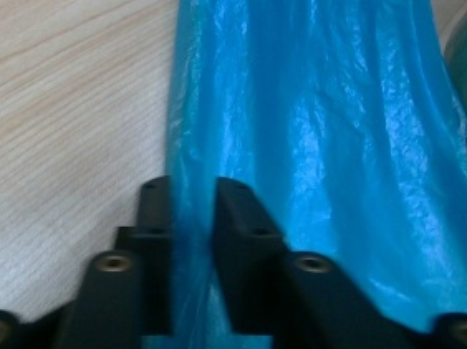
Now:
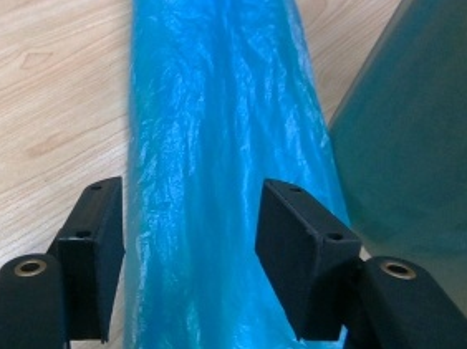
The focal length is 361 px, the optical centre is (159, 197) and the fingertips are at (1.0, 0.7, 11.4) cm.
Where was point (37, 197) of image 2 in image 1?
out of view
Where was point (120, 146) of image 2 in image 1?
[56, 73]
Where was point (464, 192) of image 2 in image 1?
out of view
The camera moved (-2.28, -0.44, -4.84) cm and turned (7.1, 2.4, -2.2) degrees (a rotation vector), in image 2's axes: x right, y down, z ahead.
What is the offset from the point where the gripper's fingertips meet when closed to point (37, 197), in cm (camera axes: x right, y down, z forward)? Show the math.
In image 1: out of view, so can't triangulate
Depth ≈ 16.6 cm
Right of the camera = (x − centre x) × depth ÷ focal length = (37 − 159) × 16.6 ÷ 361 = -5.6 cm
Down from the camera = (y − centre y) × depth ÷ focal length = (197 − 197) × 16.6 ÷ 361 = 0.0 cm
From the fingertips = (right, down, depth) − fingertips = (-5.6, 0.0, 16.6) − (1.0, 0.7, 11.4) = (-6.6, -0.7, 5.2) cm
Between the fingers? no
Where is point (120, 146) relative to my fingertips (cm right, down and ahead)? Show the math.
In image 1: (56, 73)
Lens distortion: small
Without the rotation = (56, 73) rotated by (-7.1, -2.4, 2.2) degrees = (47, 116)
Disparity in x = 47 − 120 = -73 px
Pixels from centre = 47 − 159 = -112 px
Depth = (focal length × move right − pixels from centre × move ahead) ÷ disparity = (361 × (-2.28) − (-112) × (-4.84)) ÷ (-73) = (-823.08 − 542.08) ÷ (-73) = -1365.16 ÷ (-73) = 18.7 cm
Right of the camera = (x − centre x) × depth ÷ focal length = (120 − 159) × 18.7 ÷ 361 = -2.0 cm
Down from the camera = (y − centre y) × depth ÷ focal length = (146 − 197) × 18.7 ÷ 361 = -2.6 cm
From the fingertips = (right, down, depth) − fingertips = (-2.0, -2.6, 18.7) − (1.0, 0.7, 11.4) = (-3.0, -3.3, 7.3) cm
Between the fingers? no
